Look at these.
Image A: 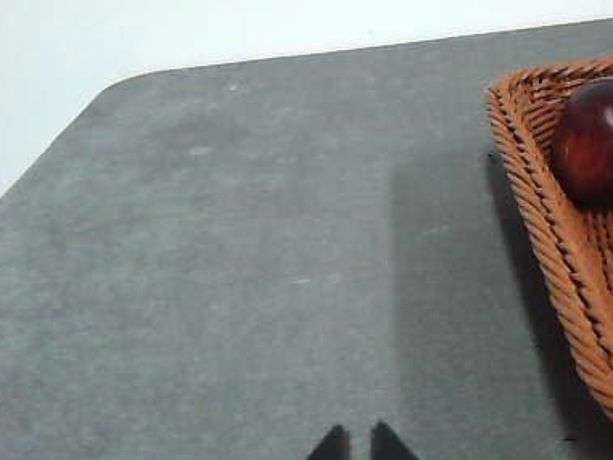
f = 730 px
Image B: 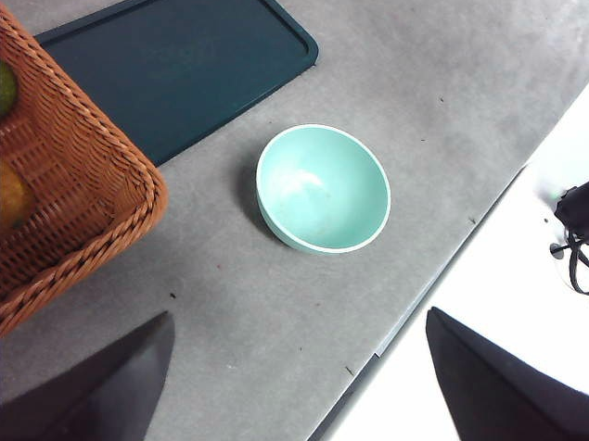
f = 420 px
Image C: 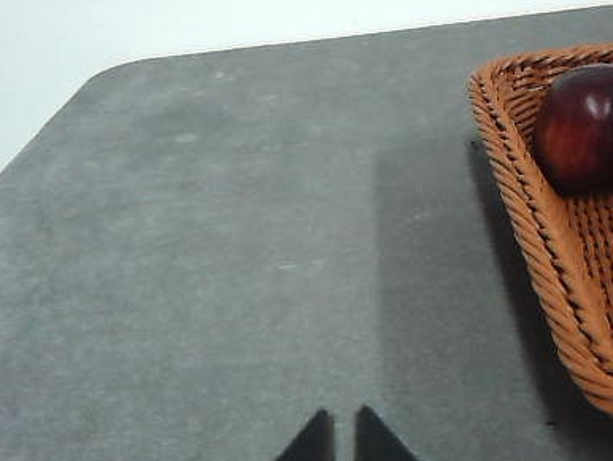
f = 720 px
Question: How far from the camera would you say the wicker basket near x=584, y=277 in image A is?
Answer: 0.246m

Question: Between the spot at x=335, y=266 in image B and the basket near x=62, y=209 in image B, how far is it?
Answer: 0.232m

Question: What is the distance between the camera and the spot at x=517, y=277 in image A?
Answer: 0.349m

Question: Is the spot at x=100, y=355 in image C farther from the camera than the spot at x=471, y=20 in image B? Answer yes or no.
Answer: no

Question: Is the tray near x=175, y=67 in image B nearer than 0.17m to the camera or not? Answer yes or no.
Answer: no

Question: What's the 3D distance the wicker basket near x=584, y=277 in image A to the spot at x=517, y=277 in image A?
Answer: 0.104m

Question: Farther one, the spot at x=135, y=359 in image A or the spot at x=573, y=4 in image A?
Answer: the spot at x=573, y=4 in image A

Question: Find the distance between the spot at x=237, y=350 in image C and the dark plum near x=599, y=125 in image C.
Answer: 0.202m

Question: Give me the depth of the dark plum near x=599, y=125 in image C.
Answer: 0.342m

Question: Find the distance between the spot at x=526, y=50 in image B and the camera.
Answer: 0.612m

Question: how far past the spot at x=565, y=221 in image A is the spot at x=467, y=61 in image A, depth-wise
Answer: 0.365m

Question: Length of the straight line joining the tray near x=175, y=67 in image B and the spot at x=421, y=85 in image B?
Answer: 0.292m

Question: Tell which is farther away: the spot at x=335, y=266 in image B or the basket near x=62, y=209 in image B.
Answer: the spot at x=335, y=266 in image B

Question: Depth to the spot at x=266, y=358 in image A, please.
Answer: 0.329m

